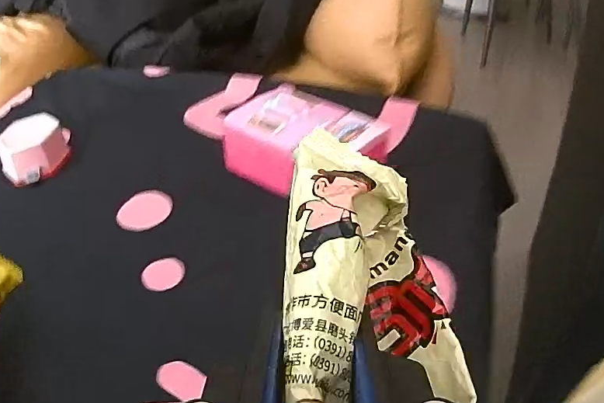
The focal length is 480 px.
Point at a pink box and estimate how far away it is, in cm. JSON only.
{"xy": [262, 138], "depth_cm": 34.4}
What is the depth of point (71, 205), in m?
0.352
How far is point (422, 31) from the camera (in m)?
0.511
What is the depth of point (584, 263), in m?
0.436
